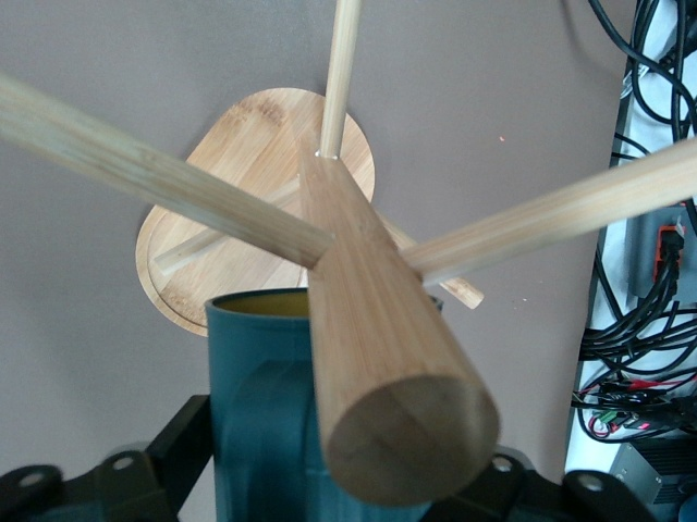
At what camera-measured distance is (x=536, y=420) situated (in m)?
0.471

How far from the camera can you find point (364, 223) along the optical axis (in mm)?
104

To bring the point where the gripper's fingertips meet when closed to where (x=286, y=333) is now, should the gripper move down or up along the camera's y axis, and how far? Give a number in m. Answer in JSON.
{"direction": "up", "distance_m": 0.044}

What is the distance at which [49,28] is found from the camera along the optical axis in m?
0.266

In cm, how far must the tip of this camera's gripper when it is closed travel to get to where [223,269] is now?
20.5

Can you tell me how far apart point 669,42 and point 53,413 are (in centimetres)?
60.5

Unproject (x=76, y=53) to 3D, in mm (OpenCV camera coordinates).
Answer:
(-180, -139, 273)

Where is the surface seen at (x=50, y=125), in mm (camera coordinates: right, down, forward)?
(-45, -21, 63)

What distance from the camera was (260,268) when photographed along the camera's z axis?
1.121ft

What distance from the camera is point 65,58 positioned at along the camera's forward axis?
27.4cm

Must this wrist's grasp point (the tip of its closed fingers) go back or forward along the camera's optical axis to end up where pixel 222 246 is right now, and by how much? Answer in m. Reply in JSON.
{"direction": "forward", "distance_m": 0.166}

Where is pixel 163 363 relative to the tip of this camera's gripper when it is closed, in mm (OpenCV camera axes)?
(-158, 26, 211)

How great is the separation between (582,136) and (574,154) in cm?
1.5

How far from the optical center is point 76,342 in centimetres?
35.4

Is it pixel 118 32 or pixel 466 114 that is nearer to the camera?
pixel 118 32

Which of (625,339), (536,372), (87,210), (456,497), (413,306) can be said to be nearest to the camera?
(413,306)

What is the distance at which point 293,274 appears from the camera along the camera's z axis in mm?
349

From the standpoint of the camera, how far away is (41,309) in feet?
1.111

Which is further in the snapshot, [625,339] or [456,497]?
[625,339]

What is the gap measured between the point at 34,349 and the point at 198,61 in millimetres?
274

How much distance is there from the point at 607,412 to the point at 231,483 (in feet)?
1.567

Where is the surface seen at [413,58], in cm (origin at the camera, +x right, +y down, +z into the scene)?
(4.4, -15.0, 30.3)

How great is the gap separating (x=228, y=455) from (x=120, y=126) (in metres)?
0.269

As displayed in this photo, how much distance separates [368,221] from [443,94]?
24.9 cm

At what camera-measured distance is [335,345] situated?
0.208 feet

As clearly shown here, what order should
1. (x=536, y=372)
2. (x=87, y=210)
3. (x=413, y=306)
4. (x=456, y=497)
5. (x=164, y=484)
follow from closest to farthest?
(x=413, y=306), (x=456, y=497), (x=164, y=484), (x=87, y=210), (x=536, y=372)

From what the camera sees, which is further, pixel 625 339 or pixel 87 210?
pixel 625 339
